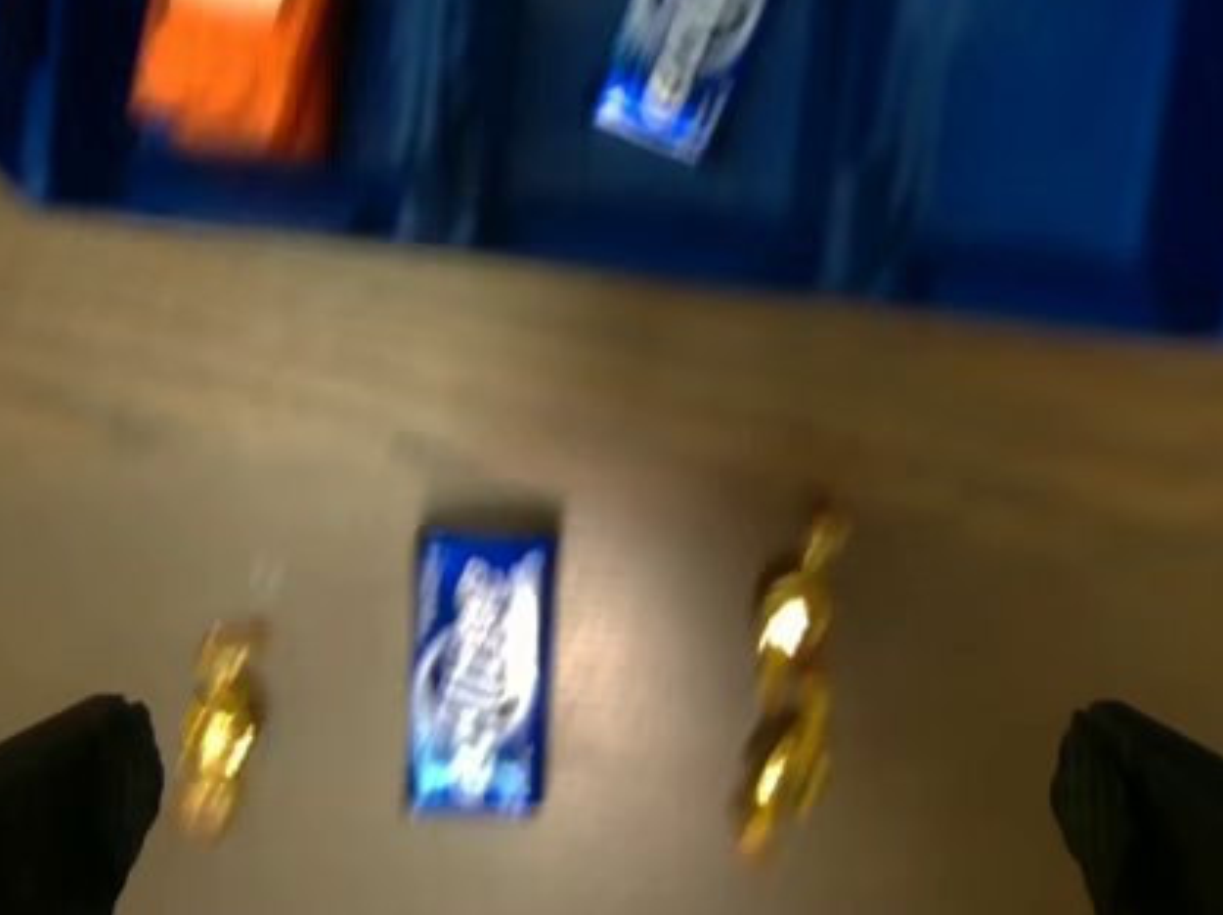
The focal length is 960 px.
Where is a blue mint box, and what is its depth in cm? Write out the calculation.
Location: (485, 573)
Edges: (472, 814), (487, 535)
Span in the image = sqrt((487 - 472)^2 + (814 - 535)^2) = 279 px
Real span ≈ 7.6 cm
Depth = focal length * real span / span in the image = 960 * 7.6 / 279 = 26.2 cm
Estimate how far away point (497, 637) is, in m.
0.257
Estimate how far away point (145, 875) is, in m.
0.282
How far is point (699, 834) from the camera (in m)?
0.287
